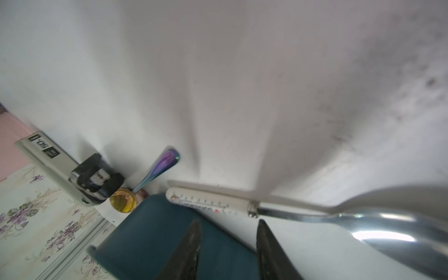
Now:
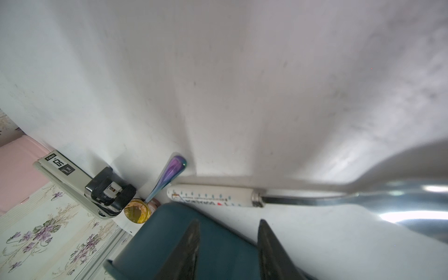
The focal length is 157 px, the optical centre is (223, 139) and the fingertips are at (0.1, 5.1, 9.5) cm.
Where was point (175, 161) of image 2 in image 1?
[168, 154]
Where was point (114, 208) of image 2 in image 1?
[100, 195]
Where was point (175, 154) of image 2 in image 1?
[169, 147]
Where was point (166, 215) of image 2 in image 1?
[155, 207]
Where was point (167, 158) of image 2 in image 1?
[160, 151]
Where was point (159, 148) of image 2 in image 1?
[153, 140]
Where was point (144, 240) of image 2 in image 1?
[129, 231]
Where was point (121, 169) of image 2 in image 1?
[110, 157]
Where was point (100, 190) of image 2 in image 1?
[86, 176]
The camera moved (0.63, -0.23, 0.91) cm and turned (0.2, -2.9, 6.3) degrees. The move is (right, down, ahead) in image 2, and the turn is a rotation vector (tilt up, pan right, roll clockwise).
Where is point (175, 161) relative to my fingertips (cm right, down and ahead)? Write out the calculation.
Same point in image 1: (168, 154)
Lens distortion: small
With the camera's turn undone = (168, 154) rotated by (-0.2, 2.9, -6.3) degrees = (179, 160)
Shift in x = 179 − 175 = 4 px, too small to triangulate
Depth by eye ≈ 10.5 cm
Right of the camera = (x − centre x) × depth / focal length = (175 − 223) × 10.5 / 157 = -3.2 cm
Down from the camera = (y − centre y) × depth / focal length = (161 − 139) × 10.5 / 157 = 1.5 cm
Offset = (right, down, depth) − fingertips = (-3.2, 1.5, 10.5) − (0.1, 5.1, 9.5) = (-3.3, -3.6, 1.0) cm
Would closing now pinch that exact spot? no
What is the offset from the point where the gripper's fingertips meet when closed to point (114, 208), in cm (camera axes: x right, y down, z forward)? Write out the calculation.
Same point in image 1: (100, 195)
Lens distortion: small
With the camera's turn undone = (100, 195) rotated by (-0.2, 2.9, -6.3) degrees = (119, 206)
Shift in x = 119 − 114 = 5 px, too small to triangulate
Depth by eye ≈ 18.6 cm
Right of the camera ≈ -12.9 cm
Down from the camera ≈ 7.6 cm
Offset = (right, down, depth) − fingertips = (-12.9, 7.6, 18.6) − (0.1, 5.1, 9.5) = (-13.0, 2.5, 9.1) cm
Would closing now pinch that exact spot? no
